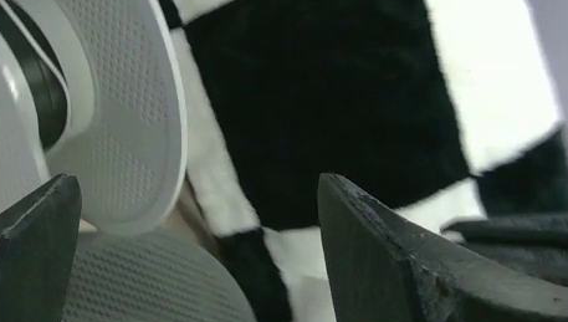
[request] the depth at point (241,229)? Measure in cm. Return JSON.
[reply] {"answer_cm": 38}
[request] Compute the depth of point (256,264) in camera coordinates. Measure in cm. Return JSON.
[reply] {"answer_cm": 39}
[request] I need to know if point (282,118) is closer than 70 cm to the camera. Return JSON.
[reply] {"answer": true}
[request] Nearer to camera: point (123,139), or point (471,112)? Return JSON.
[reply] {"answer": "point (123,139)"}
